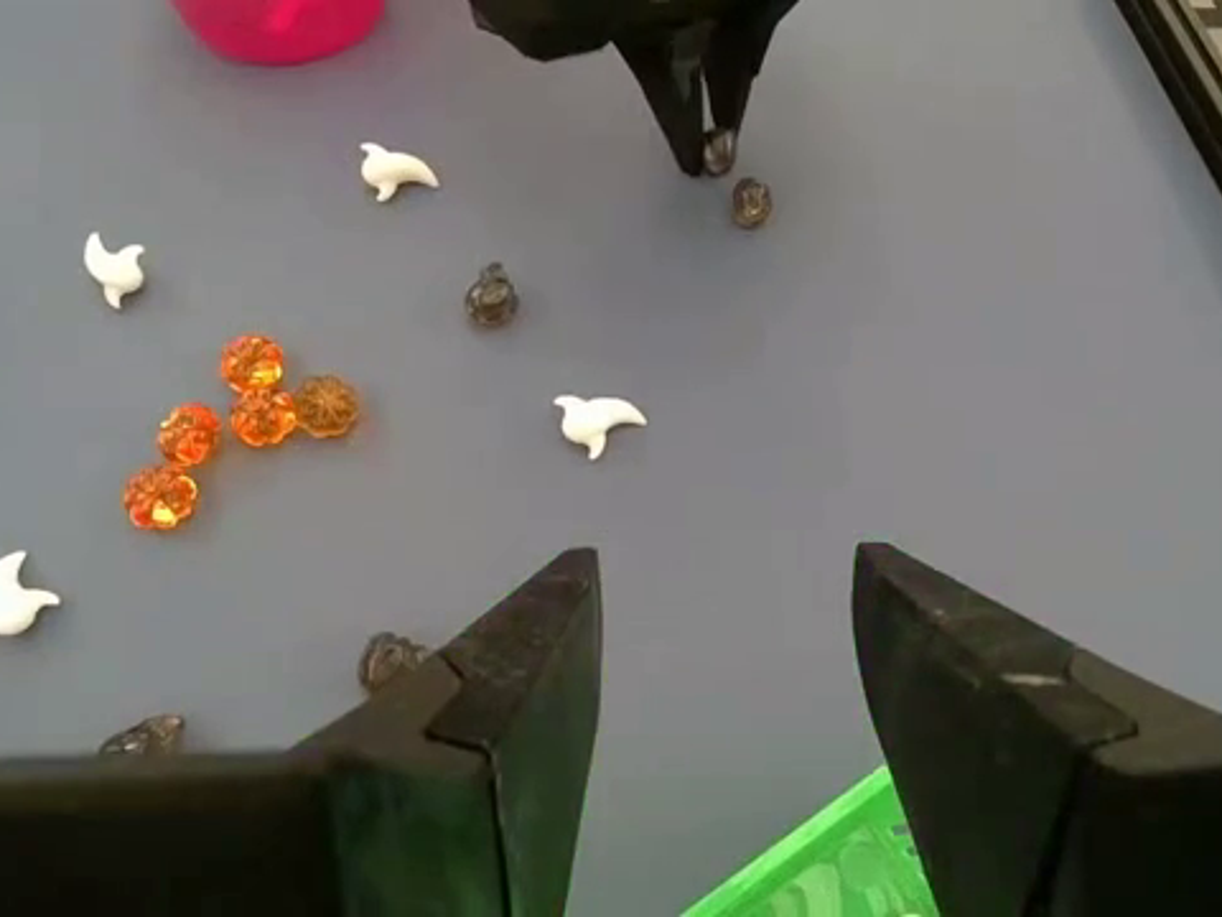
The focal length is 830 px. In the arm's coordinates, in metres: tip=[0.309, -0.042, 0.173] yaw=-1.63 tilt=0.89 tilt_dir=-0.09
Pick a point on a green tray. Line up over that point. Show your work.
Green tray: at (856, 854)
Spot straight below the gripper: (654, 800)
Offset right in the image ≈ 0.056 m
Offset up in the image ≈ -0.017 m
Image right, in the arm's axes = (cos(yaw), sin(yaw)) = (cos(-1.63), sin(-1.63)) = (-0.059, -0.998)
Image up, in the arm's axes = (-sin(yaw), cos(yaw)) = (0.998, -0.059)
Move = offset right × image right + offset up × image up = 0.056 × (-0.059, -0.998) + (-0.017) × (0.998, -0.059) = (-0.020, -0.055) m
Target = tip + move = (0.309, -0.042) + (-0.020, -0.055) = (0.289, -0.097) m
Length of the move = √((-0.020)² + (-0.055)²) = 0.059 m
Lined up before moving (within 0.02 m)? 0.059 ≥ 0.02, so no
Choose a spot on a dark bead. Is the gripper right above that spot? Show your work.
Dark bead: at (492, 296)
Spot straight below the gripper: (654, 800)
Offset right in the image ≈ -0.065 m
Offset up in the image ≈ 0.182 m
Image right, in the arm's axes = (cos(yaw), sin(yaw)) = (cos(-1.63), sin(-1.63)) = (-0.059, -0.998)
Image up, in the arm's axes = (-sin(yaw), cos(yaw)) = (0.998, -0.059)
Move = offset right × image right + offset up × image up = -0.065 × (-0.059, -0.998) + 0.182 × (0.998, -0.059) = (0.185, 0.054) m
Target = tip + move = (0.309, -0.042) + (0.185, 0.054) = (0.494, 0.012) m
Length of the move = √(0.185² + 0.054²) = 0.193 m
Lined up (within 0.02 m)? 0.193 ≥ 0.02, so no
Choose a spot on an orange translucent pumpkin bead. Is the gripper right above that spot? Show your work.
Orange translucent pumpkin bead: at (260, 411)
Spot straight below the gripper: (654, 800)
Offset right in the image ≈ -0.145 m
Offset up in the image ≈ 0.129 m
Image right, in the arm's axes = (cos(yaw), sin(yaw)) = (cos(-1.63), sin(-1.63)) = (-0.059, -0.998)
Image up, in the arm's axes = (-sin(yaw), cos(yaw)) = (0.998, -0.059)
Move = offset right × image right + offset up × image up = -0.145 × (-0.059, -0.998) + 0.129 × (0.998, -0.059) = (0.137, 0.137) m
Target = tip + move = (0.309, -0.042) + (0.137, 0.137) = (0.446, 0.095) m
Length of the move = √(0.137² + 0.137²) = 0.194 m
Lined up (within 0.02 m)? 0.194 ≥ 0.02, so no
